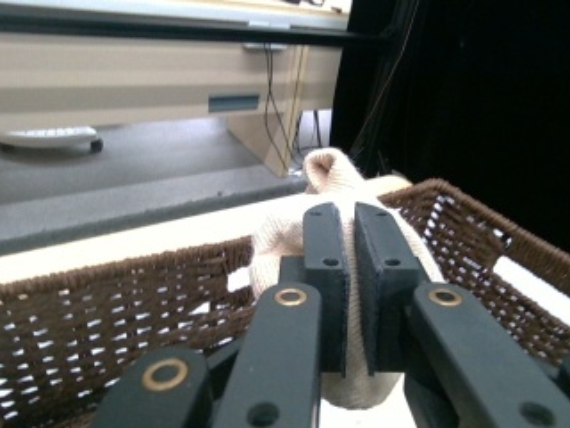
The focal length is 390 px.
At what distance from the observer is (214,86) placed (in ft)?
4.817

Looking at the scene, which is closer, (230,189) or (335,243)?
(335,243)

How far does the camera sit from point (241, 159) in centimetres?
196.6

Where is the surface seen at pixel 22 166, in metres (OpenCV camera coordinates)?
(-1.087, -0.196, 1.649)

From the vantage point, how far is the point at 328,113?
1852mm

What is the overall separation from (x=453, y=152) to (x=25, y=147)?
71.29 inches

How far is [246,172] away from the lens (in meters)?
1.870

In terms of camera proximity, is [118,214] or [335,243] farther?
[118,214]

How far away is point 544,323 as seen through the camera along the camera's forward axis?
0.308m

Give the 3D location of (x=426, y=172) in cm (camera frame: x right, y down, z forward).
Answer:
(55.6, -16.4, 148.8)

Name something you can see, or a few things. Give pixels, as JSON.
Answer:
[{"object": "beige cloth", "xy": [284, 245]}]

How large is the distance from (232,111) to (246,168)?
376 millimetres

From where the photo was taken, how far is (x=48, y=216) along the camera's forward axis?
141.0cm

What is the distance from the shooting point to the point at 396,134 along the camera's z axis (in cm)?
156.1

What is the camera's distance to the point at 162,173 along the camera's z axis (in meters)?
1.745

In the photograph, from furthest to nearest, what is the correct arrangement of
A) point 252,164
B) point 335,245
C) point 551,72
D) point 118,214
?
point 252,164 > point 118,214 > point 551,72 > point 335,245

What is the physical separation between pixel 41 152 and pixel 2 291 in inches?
72.55

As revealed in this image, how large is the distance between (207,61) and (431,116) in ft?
2.775
